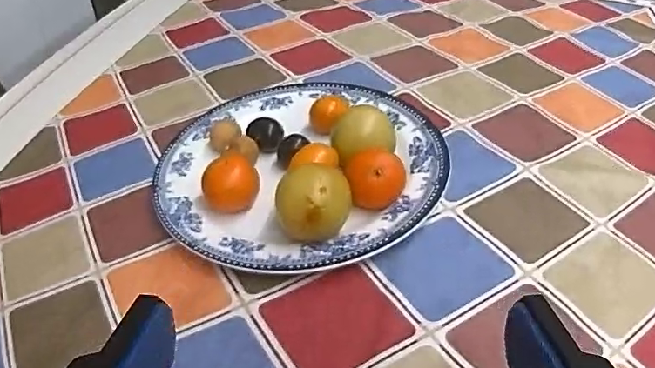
- Would the yellow round fruit at pixel [314, 193] go between two walls 3 in apart?
- yes
- How far into the scene is the yellow round fruit at pixel [314, 193], counting from the camera?
- 12.5 in
- what depth is the blue-and-white patterned plate at pixel [252, 240] at
- 13.3 in
- Give me the range from the camera to the small orange fruit at pixel [377, 173].
- 13.5 in
